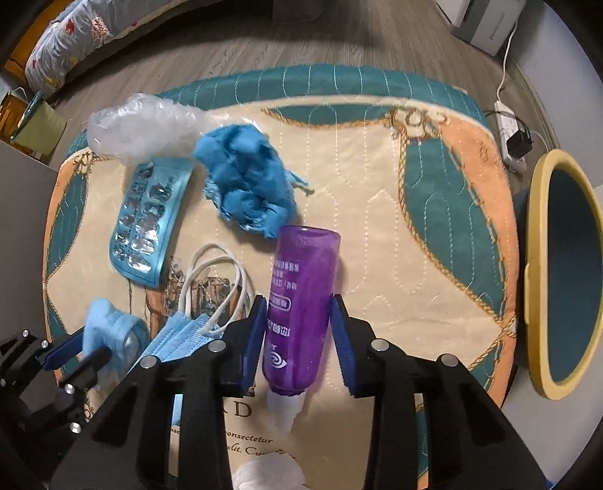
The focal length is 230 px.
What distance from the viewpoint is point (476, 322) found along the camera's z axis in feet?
0.372

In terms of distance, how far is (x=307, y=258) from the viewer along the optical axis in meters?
0.104

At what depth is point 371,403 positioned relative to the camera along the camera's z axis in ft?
0.390

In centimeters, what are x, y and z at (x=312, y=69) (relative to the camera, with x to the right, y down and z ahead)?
(1.1, -13.7, 14.1)

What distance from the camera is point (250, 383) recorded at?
67 mm

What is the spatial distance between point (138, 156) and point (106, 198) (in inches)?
3.60

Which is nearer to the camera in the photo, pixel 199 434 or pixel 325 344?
pixel 199 434

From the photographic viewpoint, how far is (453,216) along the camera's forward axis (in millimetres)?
126

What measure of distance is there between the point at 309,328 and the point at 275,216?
0.201ft

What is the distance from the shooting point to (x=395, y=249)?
131 millimetres

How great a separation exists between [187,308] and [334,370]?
104 millimetres

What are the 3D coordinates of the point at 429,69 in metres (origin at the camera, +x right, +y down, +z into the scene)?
(0.360, -0.490, 0.421)

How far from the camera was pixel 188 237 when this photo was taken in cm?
14.8

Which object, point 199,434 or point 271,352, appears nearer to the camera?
point 199,434

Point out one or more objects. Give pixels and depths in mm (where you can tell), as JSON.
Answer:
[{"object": "yellow-rimmed bin", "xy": [565, 271]}, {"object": "power strip", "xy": [509, 124]}, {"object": "crumpled dark blue cloth", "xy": [249, 185], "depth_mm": 119}, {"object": "purple bottle", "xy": [302, 298], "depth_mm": 103}, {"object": "clear plastic bag", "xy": [140, 128]}]

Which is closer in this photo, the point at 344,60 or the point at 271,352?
the point at 271,352

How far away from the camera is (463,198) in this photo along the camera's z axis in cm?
12.6

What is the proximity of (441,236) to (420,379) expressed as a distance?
0.096 m
